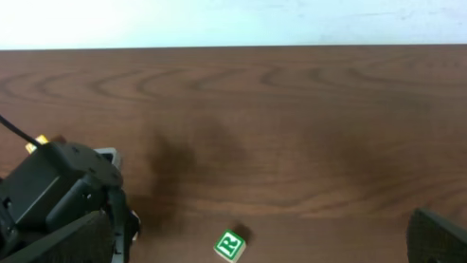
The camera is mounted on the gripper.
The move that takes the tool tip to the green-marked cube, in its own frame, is 3 cm to the left, 24 cm down and 22 cm forward.
